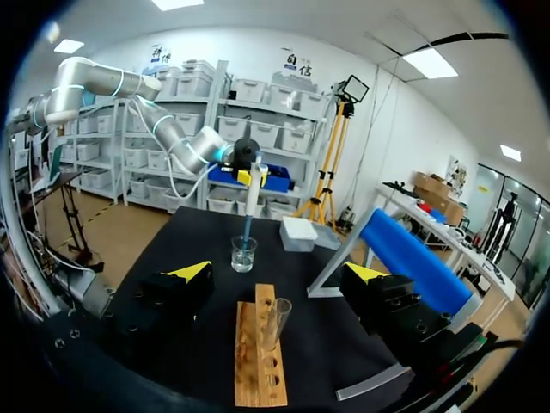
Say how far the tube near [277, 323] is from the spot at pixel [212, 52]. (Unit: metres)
2.72
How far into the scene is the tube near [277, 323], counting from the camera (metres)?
0.17
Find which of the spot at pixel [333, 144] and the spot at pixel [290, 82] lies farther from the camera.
spot at pixel [290, 82]
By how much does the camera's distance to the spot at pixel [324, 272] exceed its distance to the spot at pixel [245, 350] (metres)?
0.16
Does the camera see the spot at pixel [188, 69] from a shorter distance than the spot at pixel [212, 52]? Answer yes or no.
yes
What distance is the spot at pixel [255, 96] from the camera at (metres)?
1.53
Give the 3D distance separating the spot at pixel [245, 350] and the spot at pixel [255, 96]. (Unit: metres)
1.82
